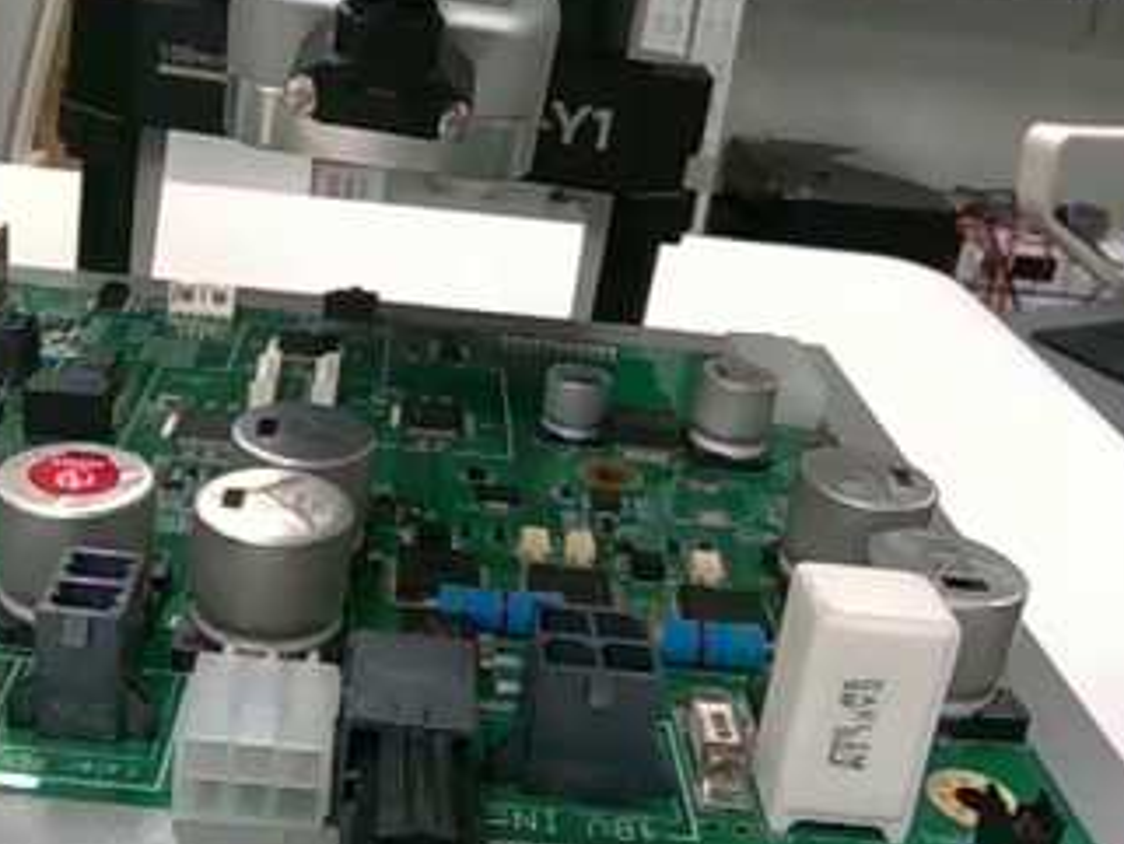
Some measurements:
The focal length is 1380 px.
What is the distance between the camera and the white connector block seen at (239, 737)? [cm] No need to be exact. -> ~13 cm.
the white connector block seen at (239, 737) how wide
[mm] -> ~15 mm.
